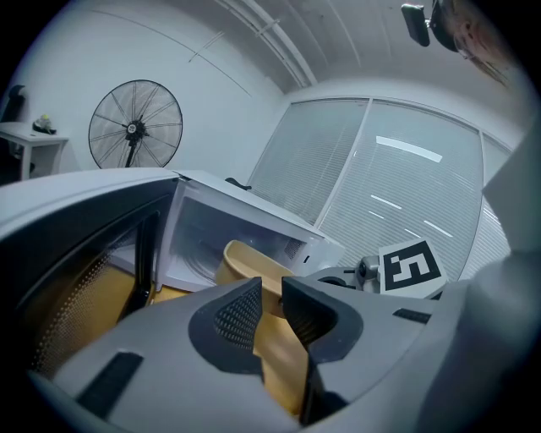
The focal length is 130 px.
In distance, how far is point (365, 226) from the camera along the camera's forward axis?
2.447 ft

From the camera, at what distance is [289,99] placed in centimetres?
153.8

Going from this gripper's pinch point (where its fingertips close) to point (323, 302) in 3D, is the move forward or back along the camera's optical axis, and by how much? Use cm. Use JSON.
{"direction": "back", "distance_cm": 5.5}

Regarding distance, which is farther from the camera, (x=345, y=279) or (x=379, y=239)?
(x=379, y=239)

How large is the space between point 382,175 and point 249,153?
4.820ft

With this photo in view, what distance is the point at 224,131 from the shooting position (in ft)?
4.353

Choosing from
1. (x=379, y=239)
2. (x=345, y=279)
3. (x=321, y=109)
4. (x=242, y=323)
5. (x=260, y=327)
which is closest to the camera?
(x=242, y=323)

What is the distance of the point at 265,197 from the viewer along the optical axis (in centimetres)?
140.4

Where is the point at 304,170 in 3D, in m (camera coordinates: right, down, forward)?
(0.320, -0.427, 1.159)

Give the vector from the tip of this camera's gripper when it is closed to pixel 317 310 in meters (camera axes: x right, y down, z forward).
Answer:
(0.017, -0.002, -0.053)

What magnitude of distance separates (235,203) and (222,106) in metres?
1.700

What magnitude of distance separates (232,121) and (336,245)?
173.3cm

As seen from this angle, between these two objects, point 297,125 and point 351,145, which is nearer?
point 351,145

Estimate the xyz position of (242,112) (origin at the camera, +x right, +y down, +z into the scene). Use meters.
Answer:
(-0.370, -1.307, 1.352)

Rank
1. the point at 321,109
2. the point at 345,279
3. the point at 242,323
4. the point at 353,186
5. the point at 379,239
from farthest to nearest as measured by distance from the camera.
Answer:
the point at 321,109 > the point at 353,186 > the point at 379,239 > the point at 345,279 > the point at 242,323

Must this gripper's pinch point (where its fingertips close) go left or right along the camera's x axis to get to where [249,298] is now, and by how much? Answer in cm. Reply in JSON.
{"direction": "left", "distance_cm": 2.4}

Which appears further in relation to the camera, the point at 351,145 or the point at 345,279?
the point at 351,145

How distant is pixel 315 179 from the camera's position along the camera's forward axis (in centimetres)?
106.3

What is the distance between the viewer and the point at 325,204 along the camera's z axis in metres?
0.951

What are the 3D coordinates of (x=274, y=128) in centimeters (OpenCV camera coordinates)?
(4.4, -124.2, 161.2)

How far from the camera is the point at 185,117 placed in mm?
1027

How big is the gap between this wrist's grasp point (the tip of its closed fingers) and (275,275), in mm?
171

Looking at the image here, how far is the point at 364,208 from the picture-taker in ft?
2.525

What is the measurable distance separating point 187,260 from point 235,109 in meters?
1.774

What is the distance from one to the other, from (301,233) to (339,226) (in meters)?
0.717

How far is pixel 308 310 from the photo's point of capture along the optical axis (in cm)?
6.3

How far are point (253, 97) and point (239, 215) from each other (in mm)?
1954
